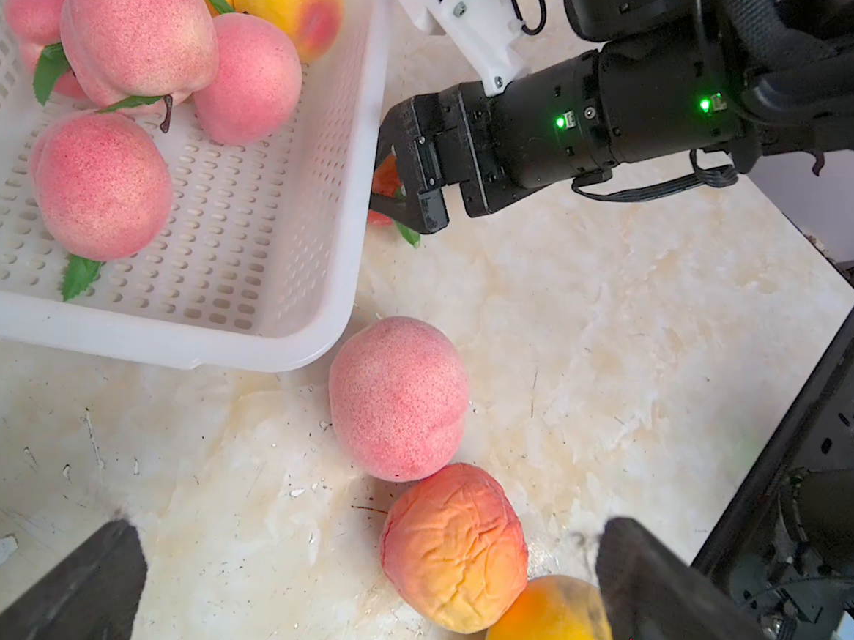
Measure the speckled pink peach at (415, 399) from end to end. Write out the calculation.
Real size ~ 7.2 cm
Opposite edges: (329, 399), (467, 399)
Apparent size = 467 - 329 = 138 px
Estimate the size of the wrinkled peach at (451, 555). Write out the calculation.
Real size ~ 6.8 cm
Opposite edges: (399, 594), (513, 510)
Apparent size = sqrt((513 - 399)**2 + (594 - 510)**2) = 142 px
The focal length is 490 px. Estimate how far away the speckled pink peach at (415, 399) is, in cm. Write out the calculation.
Depth = focal length * real size / apparent size = 490 * 7.2 / 138 = 25.6 cm
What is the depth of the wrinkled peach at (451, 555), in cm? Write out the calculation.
Depth = focal length * real size / apparent size = 490 * 6.8 / 142 = 23.5 cm
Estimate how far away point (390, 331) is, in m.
0.27
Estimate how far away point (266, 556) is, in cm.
27.0
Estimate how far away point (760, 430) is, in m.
0.39
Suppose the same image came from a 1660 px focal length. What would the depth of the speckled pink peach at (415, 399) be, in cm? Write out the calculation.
Depth = focal length * real size / apparent size = 1660 * 7.2 / 138 = 86.6 cm
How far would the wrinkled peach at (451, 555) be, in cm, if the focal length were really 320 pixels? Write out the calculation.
Depth = focal length * real size / apparent size = 320 * 6.8 / 142 = 15.3 cm
